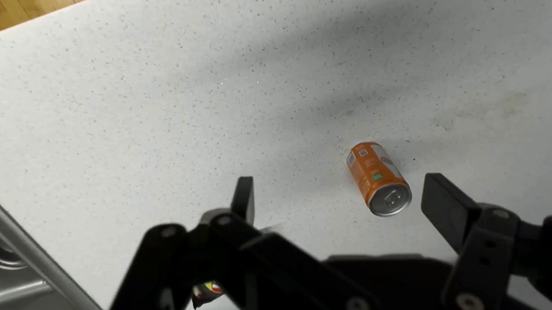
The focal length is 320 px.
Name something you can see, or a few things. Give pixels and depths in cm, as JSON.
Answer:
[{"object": "can", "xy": [374, 172], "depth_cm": 40.0}]

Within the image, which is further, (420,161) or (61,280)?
(61,280)

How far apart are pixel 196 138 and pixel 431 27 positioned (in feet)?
1.083

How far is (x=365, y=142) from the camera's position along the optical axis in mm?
451

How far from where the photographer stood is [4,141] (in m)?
0.421

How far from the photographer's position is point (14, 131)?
0.415 metres

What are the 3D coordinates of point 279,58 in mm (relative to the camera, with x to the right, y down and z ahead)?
(2, -119, 391)

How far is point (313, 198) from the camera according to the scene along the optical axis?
0.496 m

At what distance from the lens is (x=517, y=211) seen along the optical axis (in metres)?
0.547

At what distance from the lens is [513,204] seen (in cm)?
53.6

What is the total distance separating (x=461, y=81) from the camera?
16.49 inches

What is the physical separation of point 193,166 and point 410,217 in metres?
0.365

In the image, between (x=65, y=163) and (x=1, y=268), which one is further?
(x=1, y=268)

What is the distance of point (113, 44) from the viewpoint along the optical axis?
36.9 cm

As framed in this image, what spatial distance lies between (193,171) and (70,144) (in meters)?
0.165

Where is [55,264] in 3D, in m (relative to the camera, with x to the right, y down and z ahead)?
(-0.380, 0.187, 0.539)

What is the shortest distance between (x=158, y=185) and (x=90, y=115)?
0.132m

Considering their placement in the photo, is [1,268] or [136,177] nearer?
[136,177]
